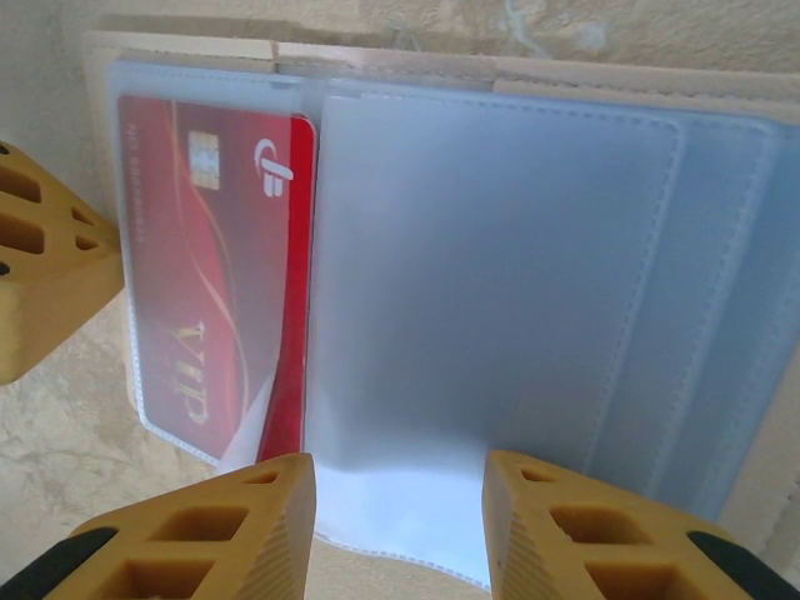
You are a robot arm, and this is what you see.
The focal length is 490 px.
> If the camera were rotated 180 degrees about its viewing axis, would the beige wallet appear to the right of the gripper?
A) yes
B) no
B
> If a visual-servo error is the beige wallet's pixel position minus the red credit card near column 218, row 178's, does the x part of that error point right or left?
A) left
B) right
B
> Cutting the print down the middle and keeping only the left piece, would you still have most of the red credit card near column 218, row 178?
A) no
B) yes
B
